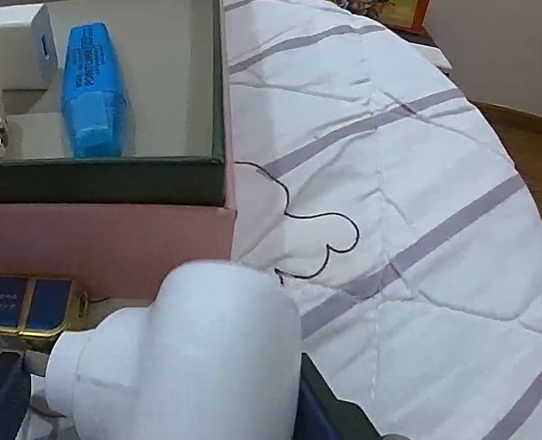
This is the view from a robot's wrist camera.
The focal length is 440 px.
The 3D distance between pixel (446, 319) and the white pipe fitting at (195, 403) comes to 10.3 cm.
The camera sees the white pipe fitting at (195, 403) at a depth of 6.9 cm.
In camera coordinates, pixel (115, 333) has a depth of 8.5 cm.
